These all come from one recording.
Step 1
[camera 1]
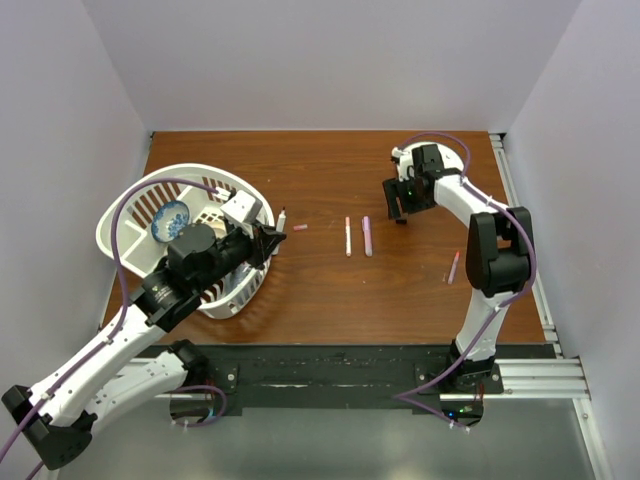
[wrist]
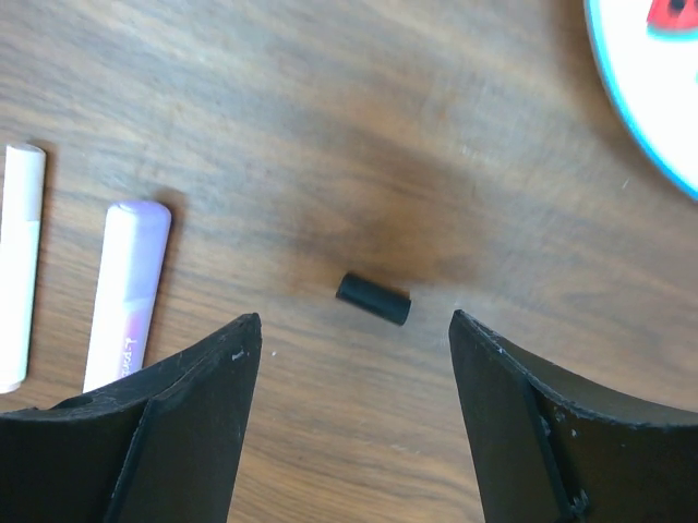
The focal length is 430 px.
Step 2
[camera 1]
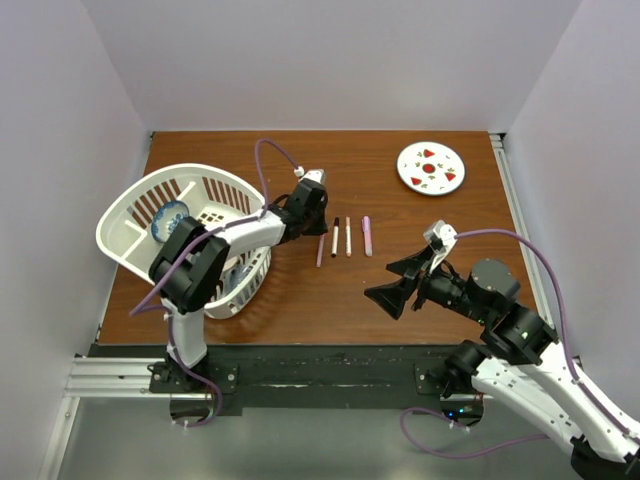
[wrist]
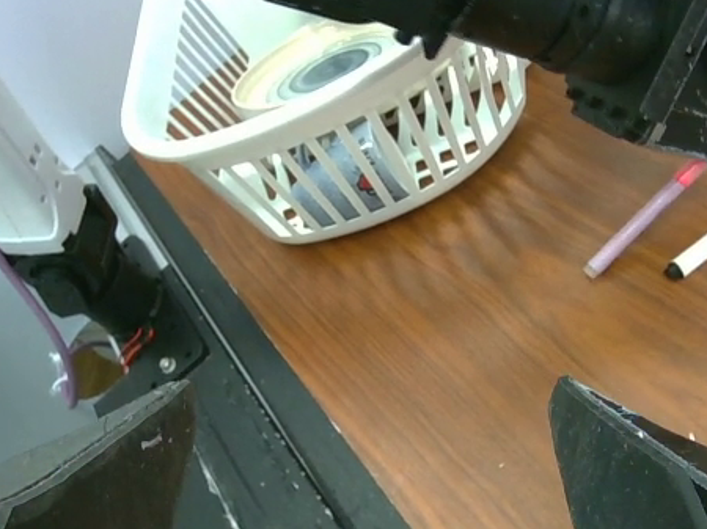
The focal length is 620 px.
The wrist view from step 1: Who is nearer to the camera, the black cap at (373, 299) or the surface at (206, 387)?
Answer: the surface at (206, 387)
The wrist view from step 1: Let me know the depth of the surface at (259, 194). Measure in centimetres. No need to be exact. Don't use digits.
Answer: seventeen centimetres
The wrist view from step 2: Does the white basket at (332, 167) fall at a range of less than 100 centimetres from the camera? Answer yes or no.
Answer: yes
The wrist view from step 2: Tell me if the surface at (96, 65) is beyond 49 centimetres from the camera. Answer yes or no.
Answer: yes
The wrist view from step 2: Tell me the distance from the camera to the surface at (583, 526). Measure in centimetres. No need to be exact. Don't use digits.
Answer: twelve centimetres
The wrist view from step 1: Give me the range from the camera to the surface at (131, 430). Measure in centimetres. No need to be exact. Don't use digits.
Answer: seven centimetres
